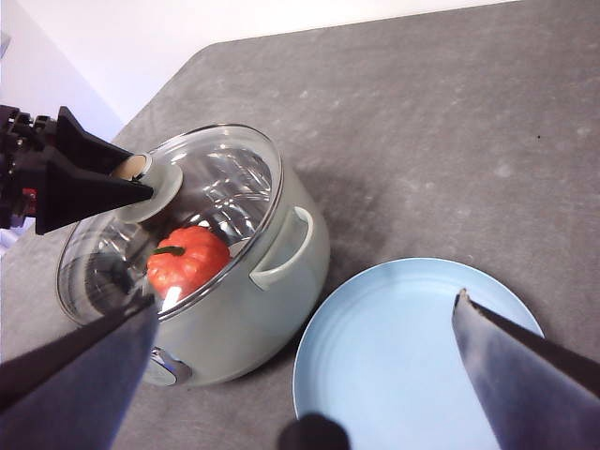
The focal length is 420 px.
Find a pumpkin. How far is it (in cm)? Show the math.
Location: (187, 262)
Edges: (153, 287), (216, 235)
Size in pixels = √((216 - 153)² + (287 - 235)²) = 82 px
Actual size ≈ 7.6 cm
Distance from the camera = focal length × actual size / size in pixels = 420 × 7.6 / 82 = 38.9 cm
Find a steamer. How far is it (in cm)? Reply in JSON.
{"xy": [233, 281], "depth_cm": 32.0}
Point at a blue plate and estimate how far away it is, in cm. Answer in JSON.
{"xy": [413, 361], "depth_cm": 35.2}
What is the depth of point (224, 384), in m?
0.41
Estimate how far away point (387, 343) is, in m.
0.37
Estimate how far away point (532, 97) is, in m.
0.48
